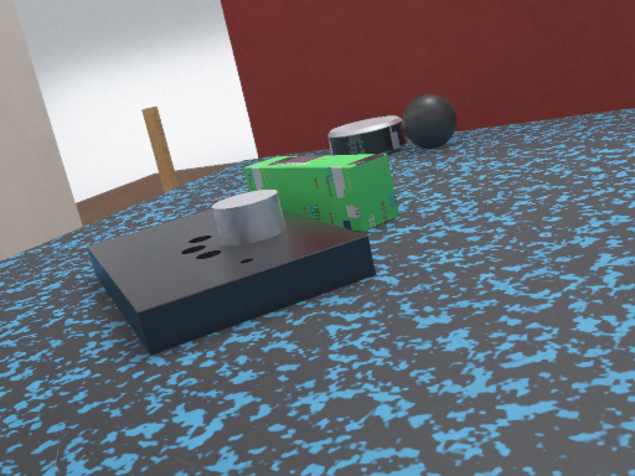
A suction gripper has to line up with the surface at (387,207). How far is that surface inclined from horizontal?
roughly 90 degrees
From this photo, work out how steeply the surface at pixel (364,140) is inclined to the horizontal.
roughly 90 degrees
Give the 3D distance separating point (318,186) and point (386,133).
roughly 277 mm
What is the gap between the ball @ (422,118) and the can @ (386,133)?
roughly 13 mm
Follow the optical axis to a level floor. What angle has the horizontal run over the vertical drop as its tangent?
roughly 76 degrees
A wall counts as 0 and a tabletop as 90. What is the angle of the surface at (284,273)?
roughly 0 degrees
